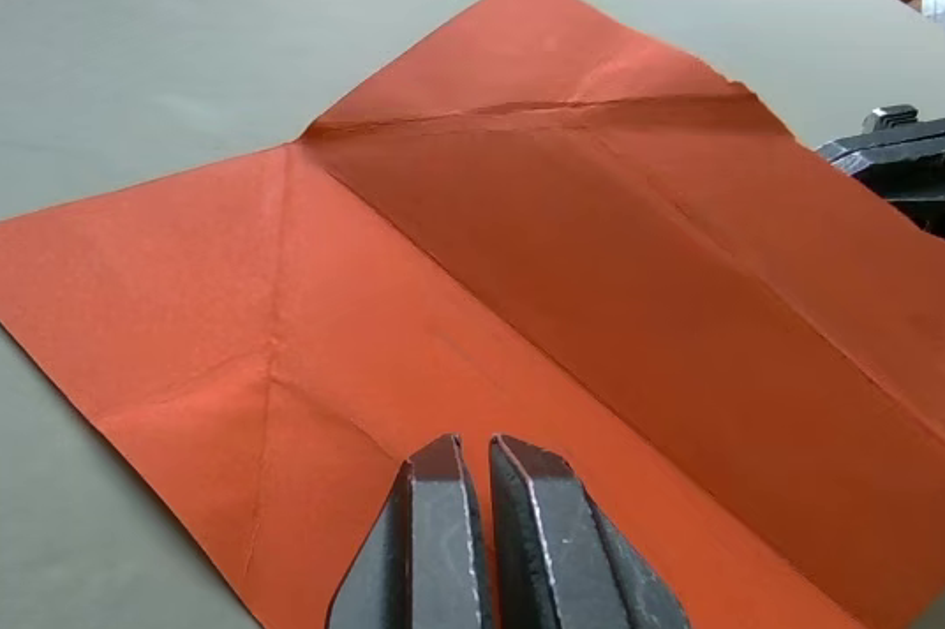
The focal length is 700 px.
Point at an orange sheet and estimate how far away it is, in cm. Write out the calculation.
Pixel: (681, 307)
Edges: (163, 180), (928, 601)
Size in pixels = sqrt((928 - 163)**2 + (601 - 180)**2) = 873 px
Real size ~ 15.9 cm
Distance = focal length * real size / size in pixels = 700 * 15.9 / 873 = 12.7 cm
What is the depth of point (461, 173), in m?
0.142
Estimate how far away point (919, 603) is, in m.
0.116
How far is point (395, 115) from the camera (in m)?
0.149
